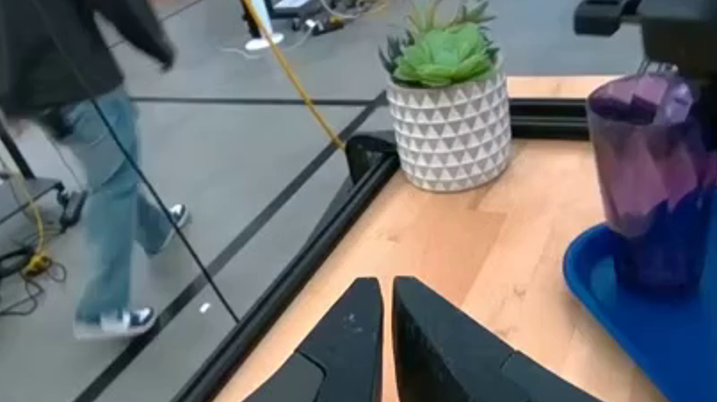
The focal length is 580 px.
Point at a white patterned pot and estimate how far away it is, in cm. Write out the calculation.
Position in the image: (454, 118)
Edges: (397, 139), (510, 124)
Span in the image = sqrt((510 - 397)^2 + (139 - 124)^2) = 114 px
Physical span: about 12.4 cm
Distance = focal length * physical span / span in the image = 580 * 12.4 / 114 = 63.1 cm
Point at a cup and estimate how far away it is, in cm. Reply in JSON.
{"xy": [646, 118], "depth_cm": 39.4}
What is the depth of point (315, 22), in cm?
431.8
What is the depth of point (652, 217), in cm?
41.9
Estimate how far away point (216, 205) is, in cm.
266.7
